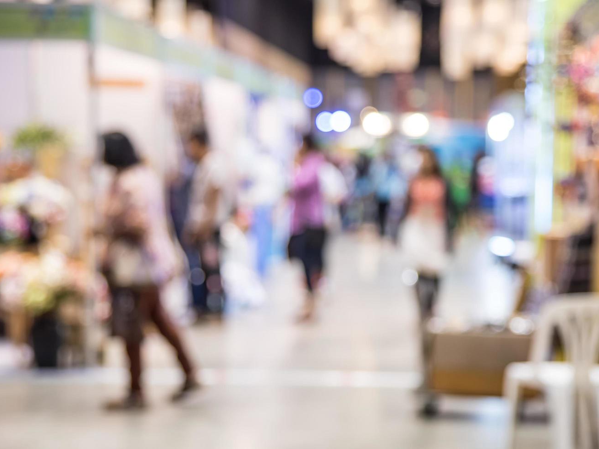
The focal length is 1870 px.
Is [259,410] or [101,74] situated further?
[101,74]

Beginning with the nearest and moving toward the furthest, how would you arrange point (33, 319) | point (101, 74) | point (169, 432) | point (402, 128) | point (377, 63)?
point (169, 432)
point (33, 319)
point (101, 74)
point (377, 63)
point (402, 128)

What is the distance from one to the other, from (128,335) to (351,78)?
42.0 m

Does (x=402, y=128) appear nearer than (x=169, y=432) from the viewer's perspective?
No

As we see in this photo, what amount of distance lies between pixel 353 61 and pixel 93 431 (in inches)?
959

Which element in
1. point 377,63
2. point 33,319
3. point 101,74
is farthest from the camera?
point 377,63

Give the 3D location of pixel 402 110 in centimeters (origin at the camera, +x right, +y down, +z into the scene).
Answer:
(285, -316, 5182)

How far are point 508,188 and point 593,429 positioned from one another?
63.9 ft

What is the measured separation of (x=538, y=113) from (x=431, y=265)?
4.45 ft

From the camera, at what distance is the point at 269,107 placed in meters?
23.2

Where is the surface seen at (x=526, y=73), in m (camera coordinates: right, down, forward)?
(1.42, -0.94, 11.73)

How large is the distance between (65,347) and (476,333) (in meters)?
3.74

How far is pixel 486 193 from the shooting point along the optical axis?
137 ft

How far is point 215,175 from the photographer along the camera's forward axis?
15610 mm

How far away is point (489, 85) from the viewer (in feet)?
170

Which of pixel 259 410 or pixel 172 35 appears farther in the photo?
pixel 172 35

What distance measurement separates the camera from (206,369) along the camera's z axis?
503 inches

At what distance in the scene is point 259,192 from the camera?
20352mm

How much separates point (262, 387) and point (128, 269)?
169 cm

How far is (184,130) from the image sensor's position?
17.1 m

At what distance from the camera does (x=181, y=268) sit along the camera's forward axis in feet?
56.4

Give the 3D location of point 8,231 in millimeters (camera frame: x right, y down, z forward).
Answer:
(-1942, 44, 12521)

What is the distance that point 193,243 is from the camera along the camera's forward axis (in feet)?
53.0
